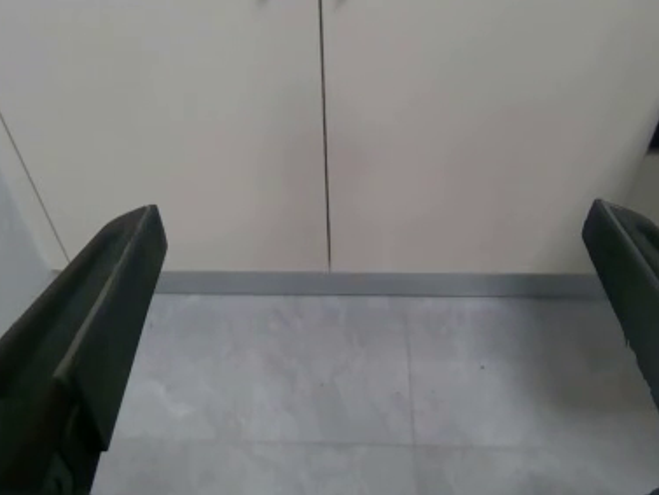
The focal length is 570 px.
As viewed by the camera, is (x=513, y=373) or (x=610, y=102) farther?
(x=513, y=373)

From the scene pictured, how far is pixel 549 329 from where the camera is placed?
3.164 feet

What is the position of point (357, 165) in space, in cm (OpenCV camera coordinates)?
(3.9, -11.2, 77.7)

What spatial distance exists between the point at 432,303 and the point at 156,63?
60.0 cm

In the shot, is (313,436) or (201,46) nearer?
(201,46)

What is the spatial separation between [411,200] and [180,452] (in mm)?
495

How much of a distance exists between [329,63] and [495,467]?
0.592m

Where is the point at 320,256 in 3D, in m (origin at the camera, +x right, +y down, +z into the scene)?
(-0.013, 0.014, 0.901)

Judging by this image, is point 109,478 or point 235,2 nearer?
point 235,2

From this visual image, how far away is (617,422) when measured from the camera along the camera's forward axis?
841 mm

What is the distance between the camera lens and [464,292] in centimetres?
101.6

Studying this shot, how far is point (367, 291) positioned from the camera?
102.0 cm

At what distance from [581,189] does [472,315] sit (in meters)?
0.298

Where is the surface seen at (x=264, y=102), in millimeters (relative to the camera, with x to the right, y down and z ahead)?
(-80, -181, 714)

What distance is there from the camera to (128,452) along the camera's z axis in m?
0.829

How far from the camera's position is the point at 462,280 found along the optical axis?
99.0 centimetres

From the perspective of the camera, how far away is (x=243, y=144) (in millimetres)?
756

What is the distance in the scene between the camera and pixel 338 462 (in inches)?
31.99

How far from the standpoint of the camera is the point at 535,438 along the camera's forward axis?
82.7 cm

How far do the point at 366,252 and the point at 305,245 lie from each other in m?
0.096

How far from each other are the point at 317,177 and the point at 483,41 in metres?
0.278
